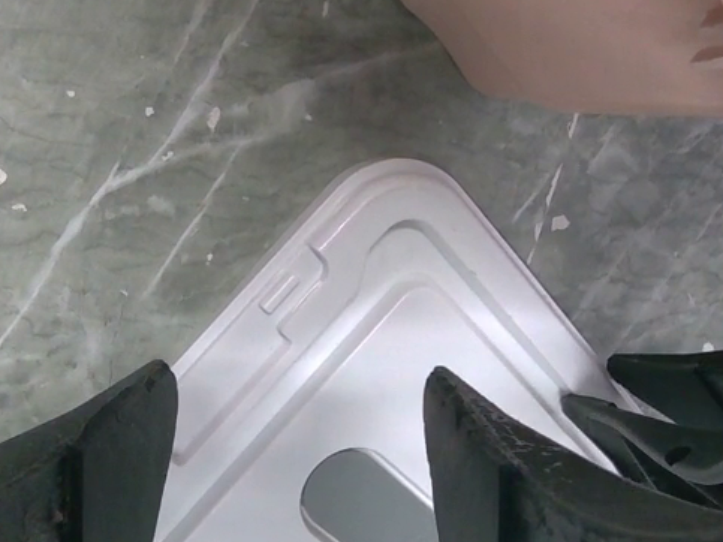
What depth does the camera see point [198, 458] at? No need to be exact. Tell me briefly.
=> Roughly 9 inches.
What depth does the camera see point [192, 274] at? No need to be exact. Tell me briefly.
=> Roughly 8 inches.
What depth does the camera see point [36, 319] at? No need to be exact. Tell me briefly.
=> Roughly 8 inches.
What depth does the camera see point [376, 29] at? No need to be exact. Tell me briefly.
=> Roughly 9 inches.
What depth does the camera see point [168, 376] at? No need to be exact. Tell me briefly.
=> Roughly 5 inches.
